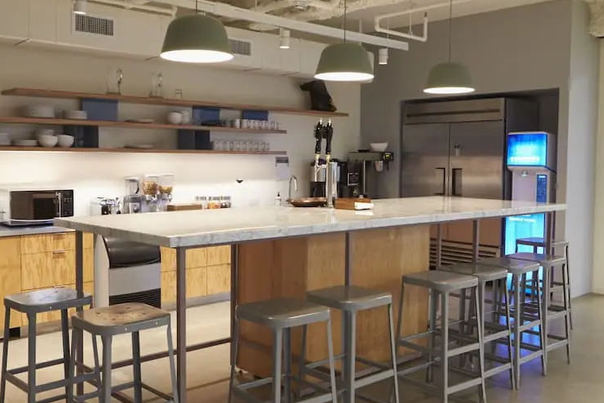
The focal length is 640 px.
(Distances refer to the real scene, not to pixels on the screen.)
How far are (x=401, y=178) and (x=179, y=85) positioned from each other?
9.89ft

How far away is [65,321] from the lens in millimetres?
3360

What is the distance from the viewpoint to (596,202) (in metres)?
7.03

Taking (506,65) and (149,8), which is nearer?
(149,8)

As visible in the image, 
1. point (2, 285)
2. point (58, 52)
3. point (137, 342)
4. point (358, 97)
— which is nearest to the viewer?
point (137, 342)

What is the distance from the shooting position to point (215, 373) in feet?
14.4

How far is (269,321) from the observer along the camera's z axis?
9.21ft

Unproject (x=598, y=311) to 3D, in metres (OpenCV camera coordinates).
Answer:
(2.84, 1.06, 6.26)

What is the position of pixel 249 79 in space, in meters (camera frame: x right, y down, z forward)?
(-0.60, -1.39, 7.24)

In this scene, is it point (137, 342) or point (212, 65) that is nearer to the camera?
point (137, 342)

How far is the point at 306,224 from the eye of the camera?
3213 mm

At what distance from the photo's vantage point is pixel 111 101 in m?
6.00

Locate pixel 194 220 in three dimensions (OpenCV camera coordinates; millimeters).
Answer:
(-563, 100, 3327)

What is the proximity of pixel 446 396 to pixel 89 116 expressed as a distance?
405 cm

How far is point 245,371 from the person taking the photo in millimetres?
4228

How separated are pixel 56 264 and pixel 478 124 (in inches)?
184

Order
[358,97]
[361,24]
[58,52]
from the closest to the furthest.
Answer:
[58,52] < [361,24] < [358,97]

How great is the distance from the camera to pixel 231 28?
644cm

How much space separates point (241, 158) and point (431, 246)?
2.54m

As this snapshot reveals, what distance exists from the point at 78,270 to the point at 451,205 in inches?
106

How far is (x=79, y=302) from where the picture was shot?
10.6ft

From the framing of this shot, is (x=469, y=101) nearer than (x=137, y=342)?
No

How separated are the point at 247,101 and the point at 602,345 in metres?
4.31
